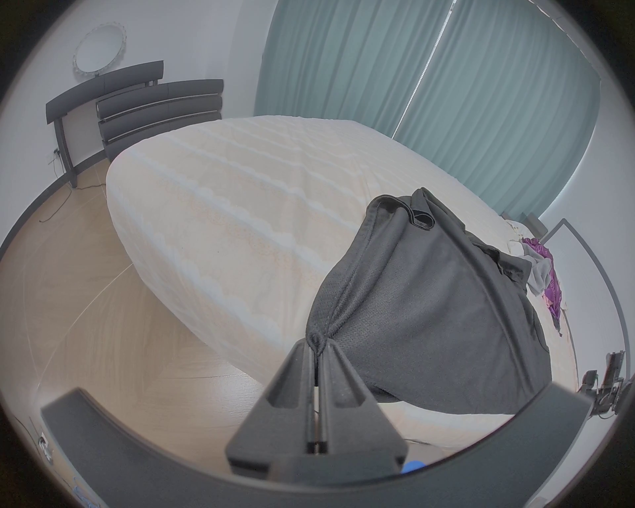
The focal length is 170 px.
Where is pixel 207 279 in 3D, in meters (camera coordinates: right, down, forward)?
(-0.090, 0.021, 0.126)

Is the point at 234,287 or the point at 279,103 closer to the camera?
the point at 234,287

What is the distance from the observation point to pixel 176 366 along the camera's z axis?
12.82 inches

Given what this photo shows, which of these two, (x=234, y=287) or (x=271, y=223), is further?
(x=271, y=223)

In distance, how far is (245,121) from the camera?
38.4 centimetres

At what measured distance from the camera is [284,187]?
217mm

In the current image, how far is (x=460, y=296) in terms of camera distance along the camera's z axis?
17.5 centimetres

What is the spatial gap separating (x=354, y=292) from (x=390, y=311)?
1.49 inches

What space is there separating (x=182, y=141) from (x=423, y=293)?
457 mm

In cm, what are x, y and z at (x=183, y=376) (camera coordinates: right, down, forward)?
(-35.3, 32.3, 31.8)

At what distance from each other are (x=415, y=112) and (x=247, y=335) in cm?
177.7

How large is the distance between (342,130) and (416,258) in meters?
0.690

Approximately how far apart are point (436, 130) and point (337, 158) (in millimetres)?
1447

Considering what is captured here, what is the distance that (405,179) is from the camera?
0.412 m

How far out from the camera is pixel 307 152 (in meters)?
0.321

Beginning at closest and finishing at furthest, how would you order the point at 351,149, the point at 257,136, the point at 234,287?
the point at 234,287, the point at 257,136, the point at 351,149

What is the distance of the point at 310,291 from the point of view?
0.463 ft

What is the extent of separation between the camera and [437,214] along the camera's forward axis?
265 millimetres

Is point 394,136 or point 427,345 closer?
point 427,345

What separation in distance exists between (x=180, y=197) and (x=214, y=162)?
0.094 m

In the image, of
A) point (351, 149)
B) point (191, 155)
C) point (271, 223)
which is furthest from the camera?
point (351, 149)

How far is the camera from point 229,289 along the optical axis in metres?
0.126

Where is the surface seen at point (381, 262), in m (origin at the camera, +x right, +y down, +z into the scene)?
(0.061, 0.008, 0.156)
